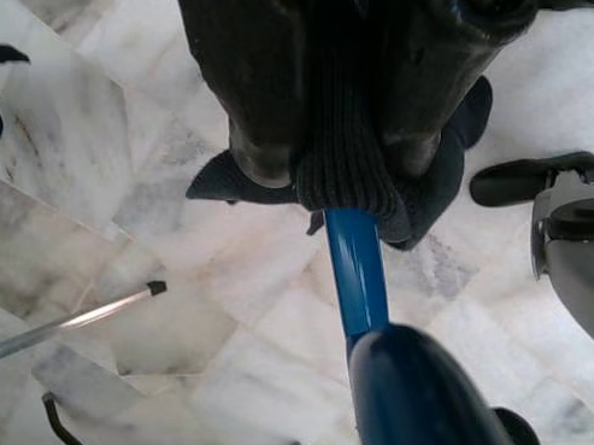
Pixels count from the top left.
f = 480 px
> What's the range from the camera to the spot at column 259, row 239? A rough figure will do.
~34 in.
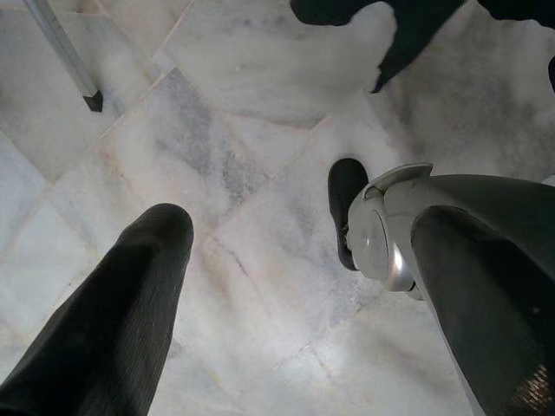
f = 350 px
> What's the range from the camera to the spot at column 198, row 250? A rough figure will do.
~25 in.
